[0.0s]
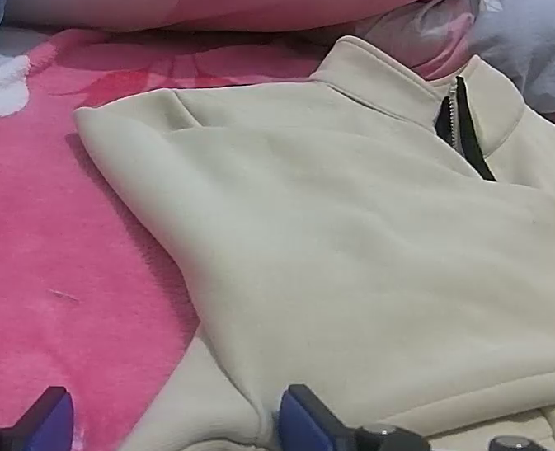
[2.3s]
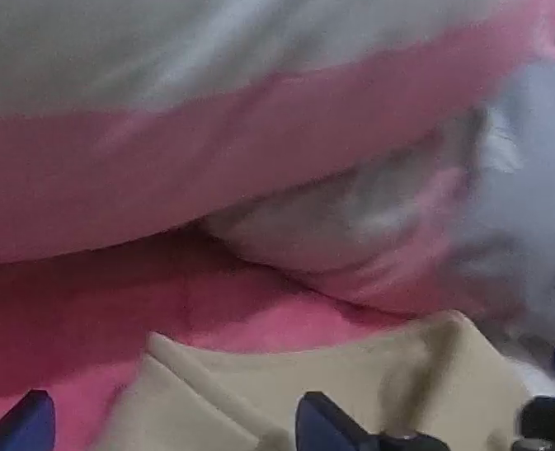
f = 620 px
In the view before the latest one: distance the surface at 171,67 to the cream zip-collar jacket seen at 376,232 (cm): 25.5
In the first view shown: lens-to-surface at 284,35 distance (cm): 53.7
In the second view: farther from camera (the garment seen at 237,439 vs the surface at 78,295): surface at 78,295
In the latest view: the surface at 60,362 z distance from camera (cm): 18.4
